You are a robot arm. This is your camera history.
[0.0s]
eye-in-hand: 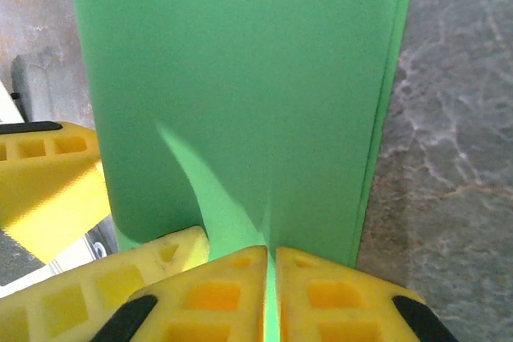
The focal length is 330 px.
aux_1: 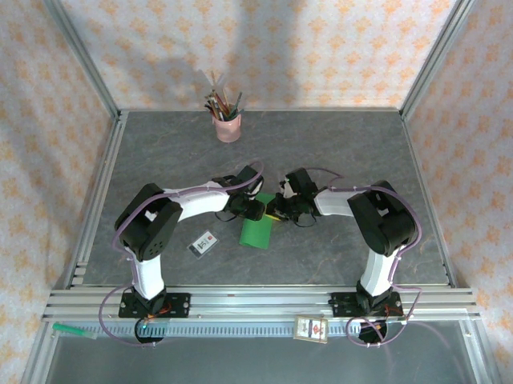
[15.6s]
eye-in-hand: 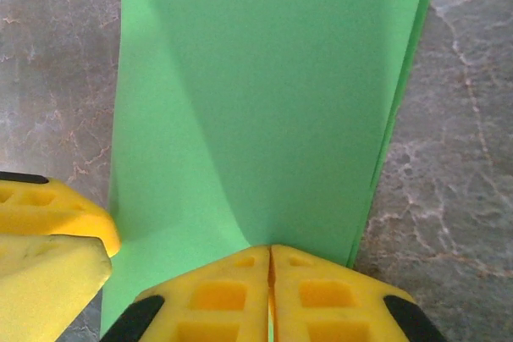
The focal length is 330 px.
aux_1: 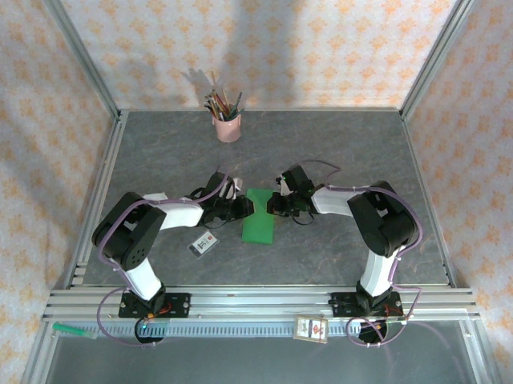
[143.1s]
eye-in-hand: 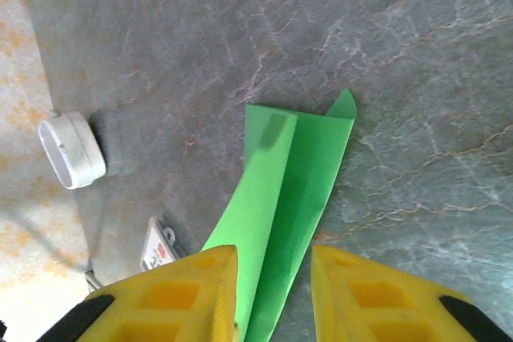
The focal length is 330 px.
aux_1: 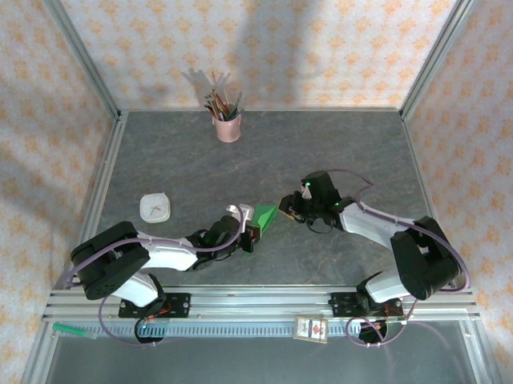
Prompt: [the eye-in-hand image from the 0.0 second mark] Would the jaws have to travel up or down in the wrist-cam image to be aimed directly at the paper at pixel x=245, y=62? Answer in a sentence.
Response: It's up.

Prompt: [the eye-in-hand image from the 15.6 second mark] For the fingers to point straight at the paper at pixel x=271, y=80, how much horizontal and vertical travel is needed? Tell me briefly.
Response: Roughly 0.0 inches left and 1.9 inches up.

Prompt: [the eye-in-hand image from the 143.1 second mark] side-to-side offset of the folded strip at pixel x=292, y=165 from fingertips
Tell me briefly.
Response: Probably 0.3 inches right.

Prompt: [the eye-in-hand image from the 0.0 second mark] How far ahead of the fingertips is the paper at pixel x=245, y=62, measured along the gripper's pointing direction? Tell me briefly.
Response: 0.2 inches or so.

